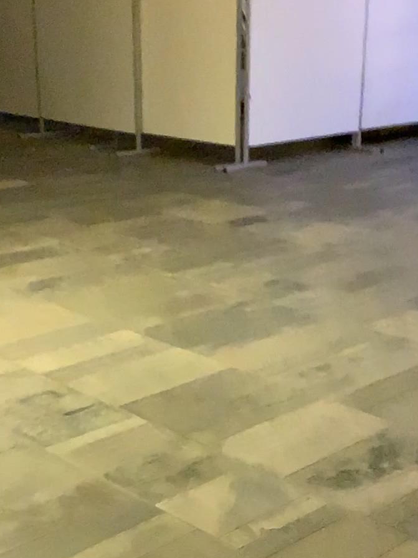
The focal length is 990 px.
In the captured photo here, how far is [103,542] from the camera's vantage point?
2.00 metres

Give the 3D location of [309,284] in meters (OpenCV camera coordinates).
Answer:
(0.40, 0.02, 3.94)

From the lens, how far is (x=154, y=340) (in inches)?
128

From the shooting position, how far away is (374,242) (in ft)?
15.2

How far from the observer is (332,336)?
333cm

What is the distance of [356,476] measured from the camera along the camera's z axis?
230 cm

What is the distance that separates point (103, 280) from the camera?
398 centimetres

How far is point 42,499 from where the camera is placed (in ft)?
7.13

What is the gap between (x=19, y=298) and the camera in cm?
371

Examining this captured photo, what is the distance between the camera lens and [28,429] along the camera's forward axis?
8.36 ft
